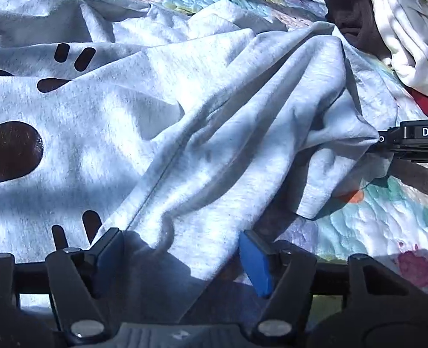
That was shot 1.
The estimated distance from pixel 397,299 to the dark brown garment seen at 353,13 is 623 millimetres.
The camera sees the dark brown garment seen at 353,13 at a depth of 530 millimetres.
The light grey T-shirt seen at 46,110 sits 176 millimetres from the camera.
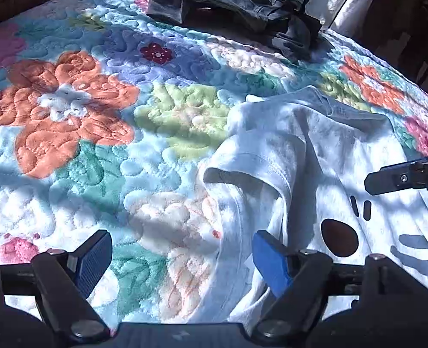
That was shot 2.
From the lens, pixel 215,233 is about 271 millimetres away.
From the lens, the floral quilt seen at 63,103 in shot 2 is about 306 millimetres away.
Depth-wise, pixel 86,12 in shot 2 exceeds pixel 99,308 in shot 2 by 222 millimetres.
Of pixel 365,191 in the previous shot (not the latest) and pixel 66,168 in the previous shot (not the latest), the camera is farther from pixel 365,191 in the previous shot (not the latest).
